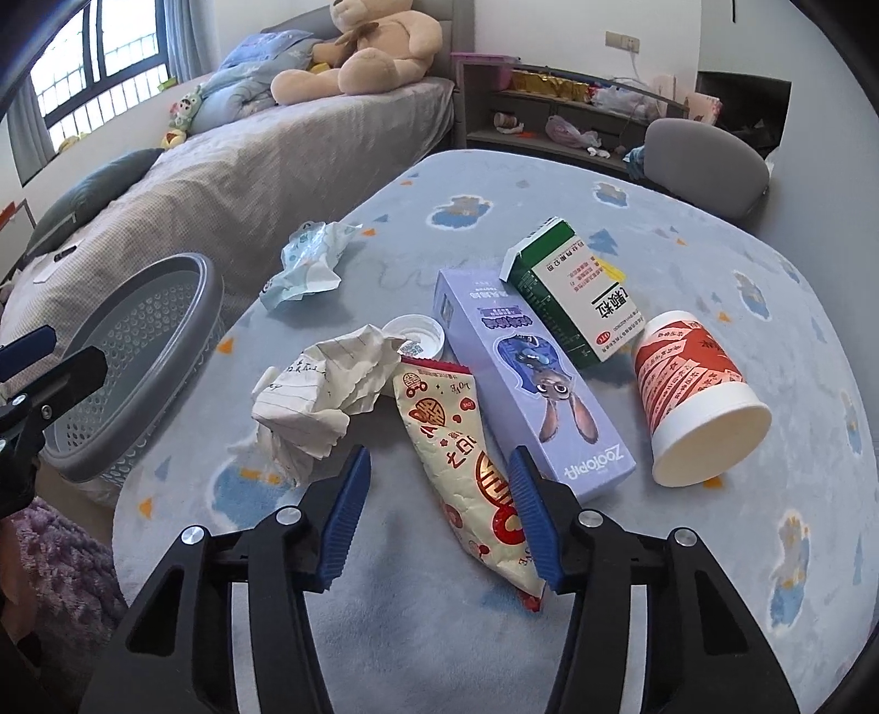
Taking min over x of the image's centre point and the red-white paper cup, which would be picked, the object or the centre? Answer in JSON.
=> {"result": "the centre"}
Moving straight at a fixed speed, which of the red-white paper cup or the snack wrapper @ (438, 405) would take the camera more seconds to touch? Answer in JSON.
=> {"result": "the snack wrapper"}
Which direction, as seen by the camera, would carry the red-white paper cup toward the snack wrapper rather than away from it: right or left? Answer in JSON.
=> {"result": "left"}
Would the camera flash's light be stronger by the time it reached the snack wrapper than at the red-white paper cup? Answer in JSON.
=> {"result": "no"}
